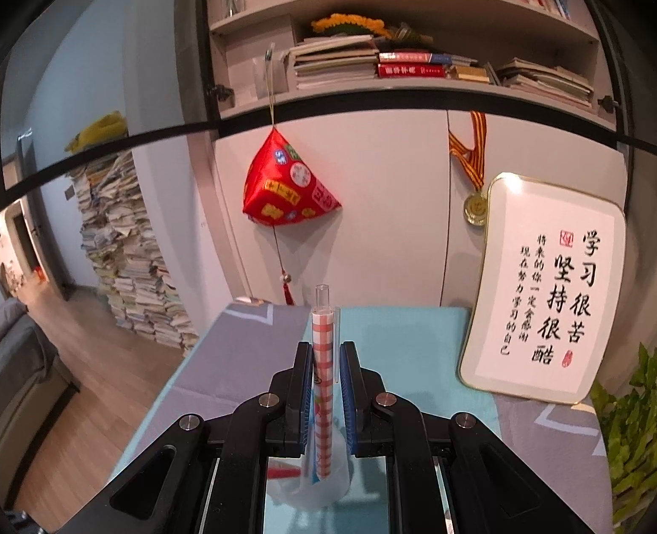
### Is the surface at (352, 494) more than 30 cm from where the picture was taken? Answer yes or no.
no

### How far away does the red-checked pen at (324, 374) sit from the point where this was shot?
about 11.4 cm

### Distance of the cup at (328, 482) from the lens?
about 13.8 cm

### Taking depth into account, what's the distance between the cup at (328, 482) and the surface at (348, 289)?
about 52.3 cm

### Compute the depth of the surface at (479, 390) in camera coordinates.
about 24.4 cm

